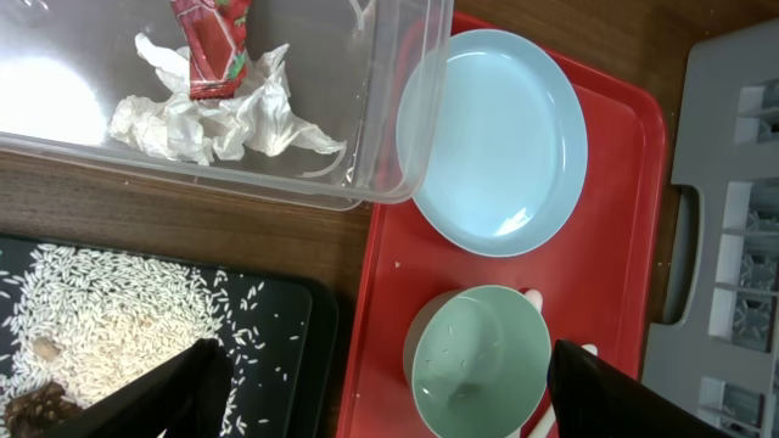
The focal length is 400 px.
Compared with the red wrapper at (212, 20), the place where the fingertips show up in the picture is lower.
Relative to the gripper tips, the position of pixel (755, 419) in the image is lower.
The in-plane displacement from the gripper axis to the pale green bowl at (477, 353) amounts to 2.9 inches to the right and 6.9 inches down.
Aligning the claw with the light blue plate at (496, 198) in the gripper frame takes 3.6 inches to the right and 2.4 inches down.
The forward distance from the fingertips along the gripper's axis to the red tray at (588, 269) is 9.9 inches.
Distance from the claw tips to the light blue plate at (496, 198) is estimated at 10.5 inches.
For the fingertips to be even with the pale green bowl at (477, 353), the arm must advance 7.1 inches.
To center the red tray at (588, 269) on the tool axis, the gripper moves 7.6 inches to the right and 5.5 inches down.
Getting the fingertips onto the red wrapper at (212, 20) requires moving 4.0 inches to the left, 3.0 inches up and 7.2 inches forward.
